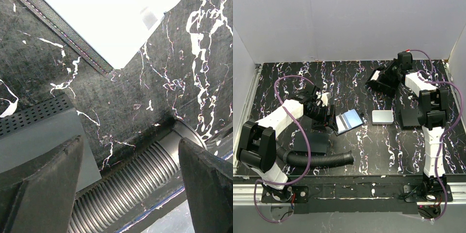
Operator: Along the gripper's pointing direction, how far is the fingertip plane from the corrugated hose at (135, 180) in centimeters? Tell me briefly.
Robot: 1.9 cm.
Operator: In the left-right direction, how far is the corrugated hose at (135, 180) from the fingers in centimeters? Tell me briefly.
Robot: 0.5 cm to the right, more or less.
